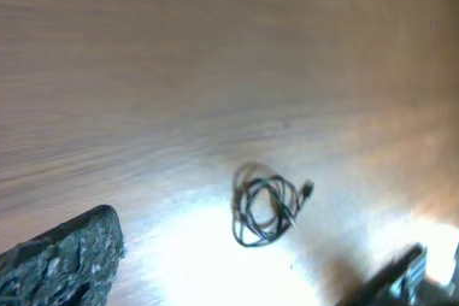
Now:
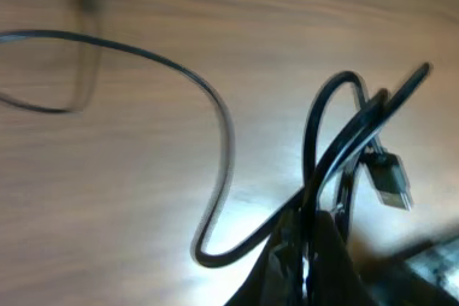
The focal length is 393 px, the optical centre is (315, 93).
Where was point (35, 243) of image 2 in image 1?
out of view
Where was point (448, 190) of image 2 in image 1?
[408, 222]
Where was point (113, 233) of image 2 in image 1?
out of view
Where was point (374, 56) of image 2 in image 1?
[366, 142]
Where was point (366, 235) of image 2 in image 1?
[361, 269]
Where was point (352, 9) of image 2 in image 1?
[354, 114]
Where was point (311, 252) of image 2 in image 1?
on the gripper
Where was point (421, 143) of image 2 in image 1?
[392, 195]
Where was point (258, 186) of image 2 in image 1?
[301, 254]
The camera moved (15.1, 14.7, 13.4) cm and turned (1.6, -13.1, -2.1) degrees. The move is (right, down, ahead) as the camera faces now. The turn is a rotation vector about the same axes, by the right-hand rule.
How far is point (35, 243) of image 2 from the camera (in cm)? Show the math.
Match in image 1: out of view, so can't triangulate
Depth by eye: about 28.4 cm
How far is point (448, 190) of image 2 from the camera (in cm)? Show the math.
Match in image 1: (408, 222)
Lens distortion: small
With the camera's turn undone = (408, 222) rotated by (-1.6, 13.1, 2.1) degrees = (506, 251)
Shift in y = 251 - 190 = 61 px
Pixels from centre = 251 - 93 = 158 px
Depth = (focal length * move down - pixels from centre * move ahead) / shift = (393 * 14.7 - 158 * 13.4) / 61 = (5777.1 - 2117.2) / 61 = 3659.9 / 61 = 60.0 cm
